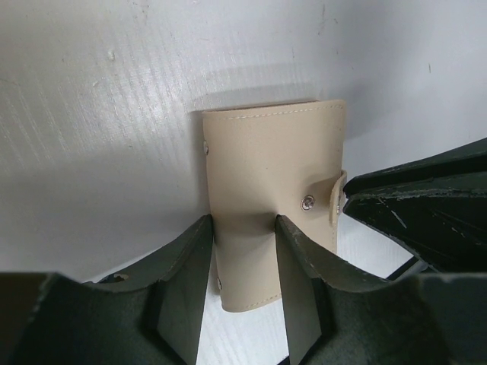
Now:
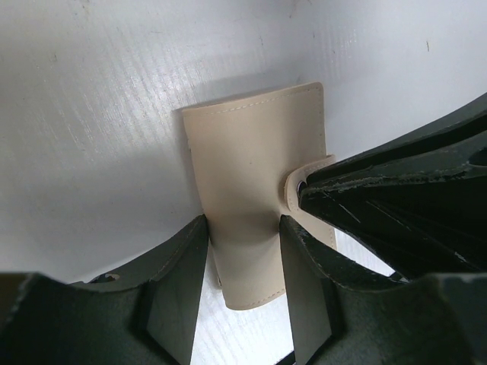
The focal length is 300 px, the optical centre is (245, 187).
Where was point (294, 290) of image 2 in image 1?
on the gripper
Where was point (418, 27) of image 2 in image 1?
[425, 53]
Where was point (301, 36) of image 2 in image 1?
[327, 52]
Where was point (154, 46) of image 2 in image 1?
[200, 52]
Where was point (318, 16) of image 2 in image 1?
[342, 36]
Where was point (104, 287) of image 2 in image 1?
on the gripper
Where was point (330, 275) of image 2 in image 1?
on the gripper
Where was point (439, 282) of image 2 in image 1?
on the gripper
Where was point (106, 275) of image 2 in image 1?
on the gripper
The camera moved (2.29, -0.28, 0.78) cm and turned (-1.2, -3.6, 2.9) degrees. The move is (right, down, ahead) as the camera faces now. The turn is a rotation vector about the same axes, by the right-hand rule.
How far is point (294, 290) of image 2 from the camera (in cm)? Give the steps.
Same point in image 1: it moves with the camera, so can't triangulate
Depth ≈ 10.9 cm
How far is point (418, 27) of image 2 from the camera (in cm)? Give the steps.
Same point in image 1: (425, 53)
Lens distortion: small
Corrected for the turn = (425, 53) rotated by (1.2, 3.6, -2.9) degrees = (446, 30)
Disparity in x = 446 - 418 = 28 px
Pixels from centre = 446 - 245 = 201 px
Depth = (focal length * move right - pixels from centre * move ahead) / disparity = (300 * 2.29 - 201 * 0.78) / 28 = (687 - 156.78) / 28 = 530.22 / 28 = 18.9 cm
